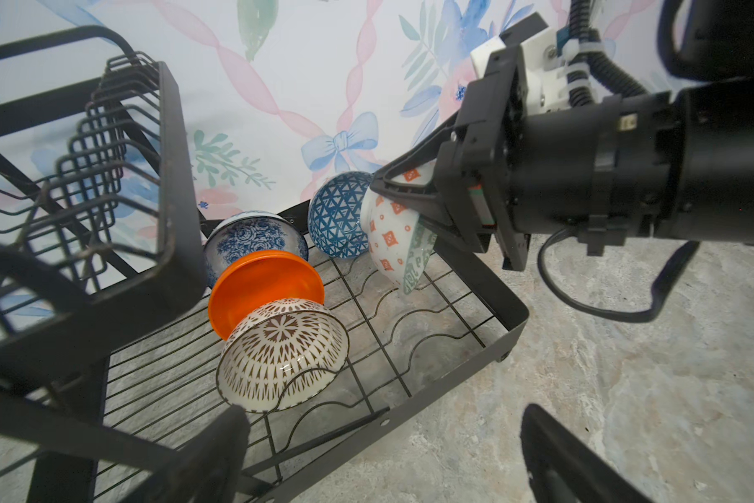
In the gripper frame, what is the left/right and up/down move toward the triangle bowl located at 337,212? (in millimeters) left 64 millimeters / down 40 millimeters
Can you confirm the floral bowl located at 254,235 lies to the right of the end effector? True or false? false
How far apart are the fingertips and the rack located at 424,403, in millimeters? about 177 millimeters
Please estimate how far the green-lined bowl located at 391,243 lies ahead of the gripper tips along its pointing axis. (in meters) about 0.120 meters
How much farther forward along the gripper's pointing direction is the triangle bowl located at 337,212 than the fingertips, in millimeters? about 334 millimeters
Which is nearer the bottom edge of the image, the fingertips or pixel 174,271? the fingertips
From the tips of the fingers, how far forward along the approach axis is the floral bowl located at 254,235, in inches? about 11.1 inches
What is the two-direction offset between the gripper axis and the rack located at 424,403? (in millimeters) right 38 millimeters / down 134 millimeters
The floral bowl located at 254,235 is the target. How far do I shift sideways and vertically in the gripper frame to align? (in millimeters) left 166 millimeters / down 51 millimeters
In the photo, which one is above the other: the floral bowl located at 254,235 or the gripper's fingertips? the floral bowl located at 254,235
